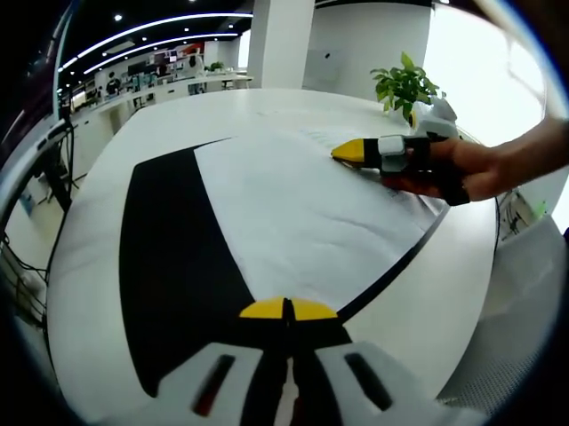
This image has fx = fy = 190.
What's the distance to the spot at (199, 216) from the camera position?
The spot at (199, 216) lies at roughly 16.9 centimeters from the camera.
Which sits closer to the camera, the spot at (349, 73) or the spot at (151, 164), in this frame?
Between the spot at (151, 164) and the spot at (349, 73), the nearer to the camera turns out to be the spot at (151, 164).
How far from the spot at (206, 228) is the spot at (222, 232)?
A string stretched from the spot at (222, 232) to the spot at (206, 228) would measure 1.7 centimeters.
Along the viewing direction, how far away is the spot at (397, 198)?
The distance between the lens and the spot at (397, 198) is 21.5 centimeters.
